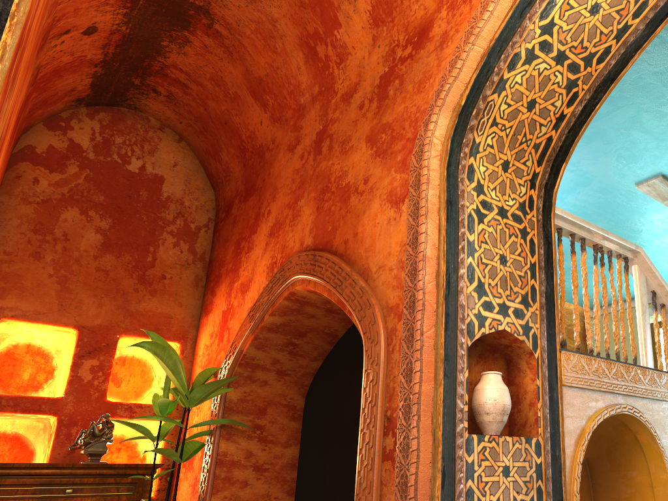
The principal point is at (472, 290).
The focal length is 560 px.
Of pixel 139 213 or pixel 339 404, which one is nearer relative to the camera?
pixel 339 404

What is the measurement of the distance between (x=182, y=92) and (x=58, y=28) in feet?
5.63

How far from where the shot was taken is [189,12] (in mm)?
5185

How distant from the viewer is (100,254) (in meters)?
5.98

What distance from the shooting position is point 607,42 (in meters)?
3.78

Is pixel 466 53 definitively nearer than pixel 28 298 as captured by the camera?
Yes

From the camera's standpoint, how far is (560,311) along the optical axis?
421cm

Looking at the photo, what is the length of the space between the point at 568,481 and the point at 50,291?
542 centimetres

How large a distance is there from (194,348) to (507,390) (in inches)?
178

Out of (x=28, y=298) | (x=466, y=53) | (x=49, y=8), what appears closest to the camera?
(x=466, y=53)

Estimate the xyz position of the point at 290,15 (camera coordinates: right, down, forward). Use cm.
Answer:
(-162, -244, 495)

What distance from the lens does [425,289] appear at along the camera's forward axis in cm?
321

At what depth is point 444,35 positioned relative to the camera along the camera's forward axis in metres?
3.78

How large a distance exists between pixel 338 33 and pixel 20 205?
12.3 ft

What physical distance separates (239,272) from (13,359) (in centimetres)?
259

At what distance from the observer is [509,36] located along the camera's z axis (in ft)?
11.4

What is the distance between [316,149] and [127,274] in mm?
2838

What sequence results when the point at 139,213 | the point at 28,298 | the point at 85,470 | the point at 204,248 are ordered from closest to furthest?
1. the point at 85,470
2. the point at 28,298
3. the point at 139,213
4. the point at 204,248

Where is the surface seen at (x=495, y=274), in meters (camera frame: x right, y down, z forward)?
(0.18, -0.10, 3.62)

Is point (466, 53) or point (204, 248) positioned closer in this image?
point (466, 53)

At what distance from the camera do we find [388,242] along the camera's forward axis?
3744mm

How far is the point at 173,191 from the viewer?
21.8 ft

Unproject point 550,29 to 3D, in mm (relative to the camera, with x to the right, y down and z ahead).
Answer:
(501, -1670, 3552)
